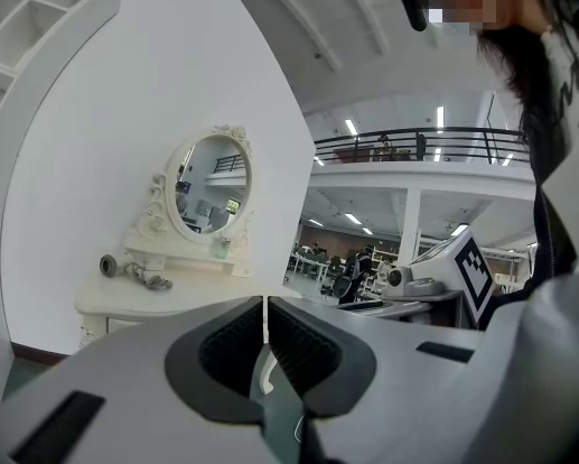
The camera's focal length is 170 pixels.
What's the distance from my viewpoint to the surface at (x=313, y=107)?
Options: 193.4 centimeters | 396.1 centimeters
396.1 centimeters
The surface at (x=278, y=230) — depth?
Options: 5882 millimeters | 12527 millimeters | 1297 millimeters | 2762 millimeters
1297 millimeters
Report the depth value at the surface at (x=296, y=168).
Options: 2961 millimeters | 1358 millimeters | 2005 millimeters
1358 millimeters
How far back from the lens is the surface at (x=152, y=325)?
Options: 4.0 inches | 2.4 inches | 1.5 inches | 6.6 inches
2.4 inches
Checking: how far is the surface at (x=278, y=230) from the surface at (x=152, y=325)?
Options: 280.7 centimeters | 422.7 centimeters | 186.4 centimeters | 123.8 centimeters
123.8 centimeters
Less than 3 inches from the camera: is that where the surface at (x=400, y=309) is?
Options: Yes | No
No
